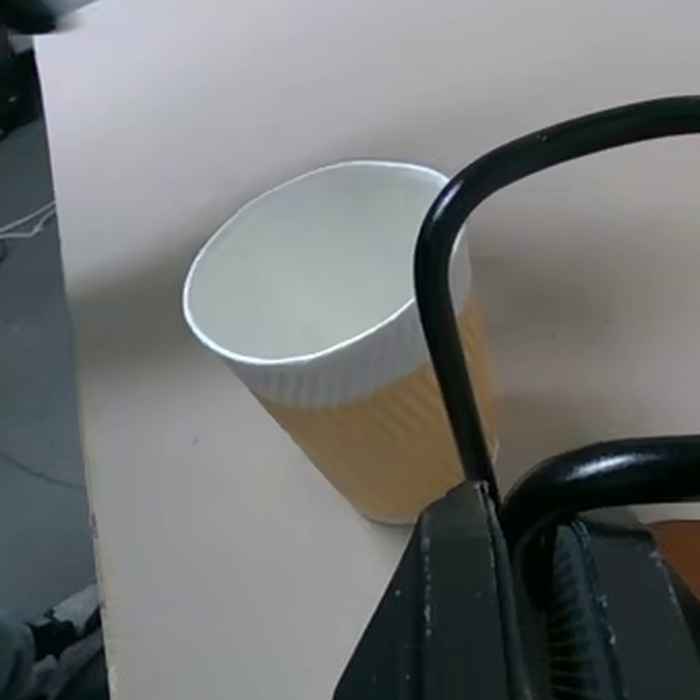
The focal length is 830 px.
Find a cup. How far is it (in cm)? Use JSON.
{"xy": [301, 286], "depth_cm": 25.1}
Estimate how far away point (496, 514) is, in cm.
8.3
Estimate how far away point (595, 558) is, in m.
0.075
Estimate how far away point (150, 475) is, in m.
0.305
